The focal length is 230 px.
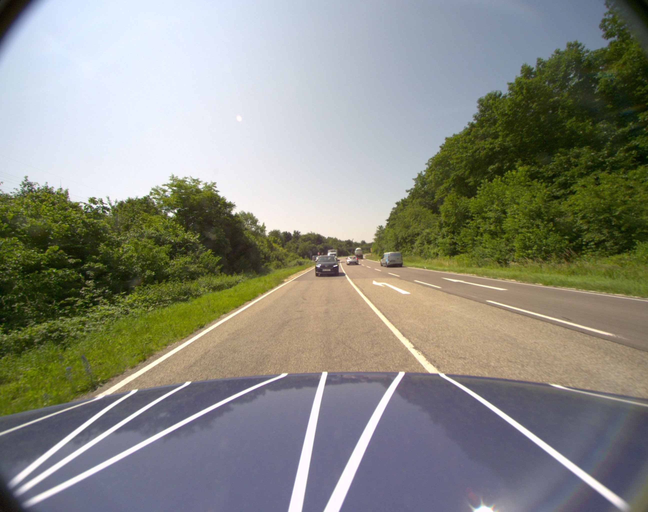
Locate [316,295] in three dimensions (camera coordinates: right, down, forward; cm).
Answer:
(-37, 159, 969)

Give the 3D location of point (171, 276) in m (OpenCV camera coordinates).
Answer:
(-7.72, 0.89, 11.41)

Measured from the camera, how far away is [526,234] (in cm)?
1473

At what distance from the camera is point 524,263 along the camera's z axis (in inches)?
591

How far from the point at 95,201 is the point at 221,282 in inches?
290

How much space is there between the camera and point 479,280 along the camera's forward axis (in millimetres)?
12899

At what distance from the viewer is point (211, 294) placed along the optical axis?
11283mm

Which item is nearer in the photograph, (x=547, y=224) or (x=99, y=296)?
(x=99, y=296)

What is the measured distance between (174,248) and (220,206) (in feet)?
26.6

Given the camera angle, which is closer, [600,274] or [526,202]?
[600,274]

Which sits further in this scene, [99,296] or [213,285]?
[213,285]

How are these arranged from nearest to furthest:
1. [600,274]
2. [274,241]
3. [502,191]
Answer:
[600,274] < [502,191] < [274,241]

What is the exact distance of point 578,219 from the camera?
14.2 meters

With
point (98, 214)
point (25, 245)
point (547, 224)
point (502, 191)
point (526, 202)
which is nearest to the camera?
point (25, 245)

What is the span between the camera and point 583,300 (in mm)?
7098

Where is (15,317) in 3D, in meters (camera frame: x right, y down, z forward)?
(-7.44, 1.40, 5.47)

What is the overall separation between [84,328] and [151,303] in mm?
1999

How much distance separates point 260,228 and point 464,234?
35.0 m

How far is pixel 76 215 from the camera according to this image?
406 inches

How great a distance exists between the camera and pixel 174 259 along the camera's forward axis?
14285 mm

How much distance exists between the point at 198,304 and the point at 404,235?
3864 cm

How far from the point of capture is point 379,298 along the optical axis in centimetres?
858

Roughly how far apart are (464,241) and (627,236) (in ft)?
30.7
